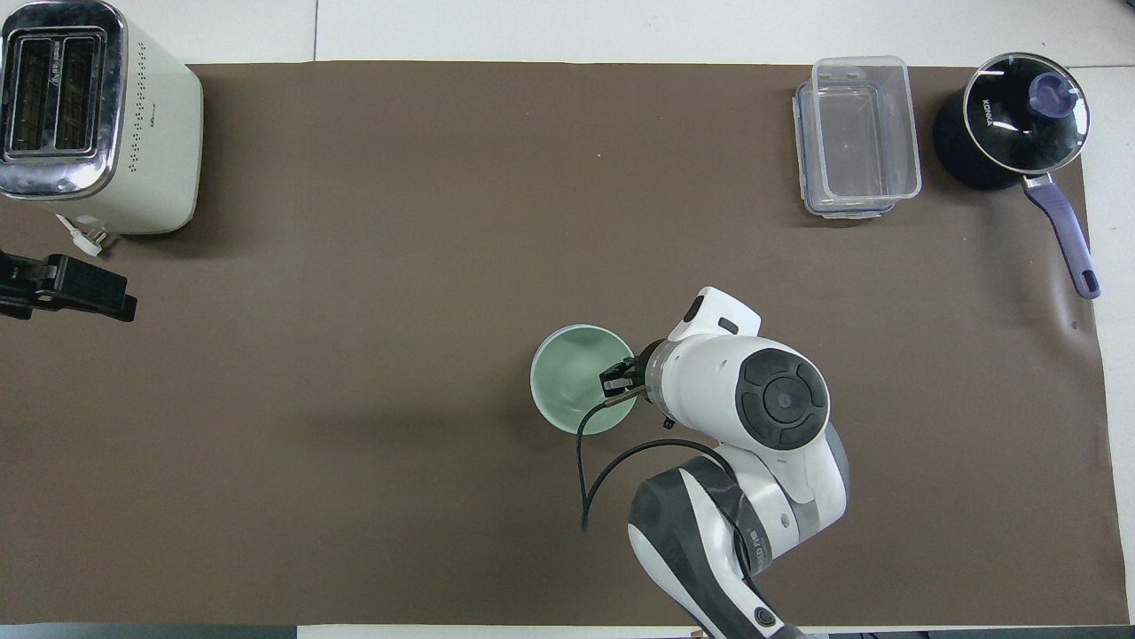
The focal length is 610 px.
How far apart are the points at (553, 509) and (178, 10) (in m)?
0.930
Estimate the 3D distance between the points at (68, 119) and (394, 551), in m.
0.673
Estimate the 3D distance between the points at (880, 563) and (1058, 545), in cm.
24.2
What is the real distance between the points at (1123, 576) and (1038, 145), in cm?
60.1
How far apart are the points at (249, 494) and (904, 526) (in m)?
0.888
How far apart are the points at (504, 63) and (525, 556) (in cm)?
70.2
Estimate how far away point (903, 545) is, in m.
0.817
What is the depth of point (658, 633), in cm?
81.1
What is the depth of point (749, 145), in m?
0.888
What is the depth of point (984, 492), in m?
0.835
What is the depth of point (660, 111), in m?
0.893
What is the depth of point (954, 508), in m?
0.830
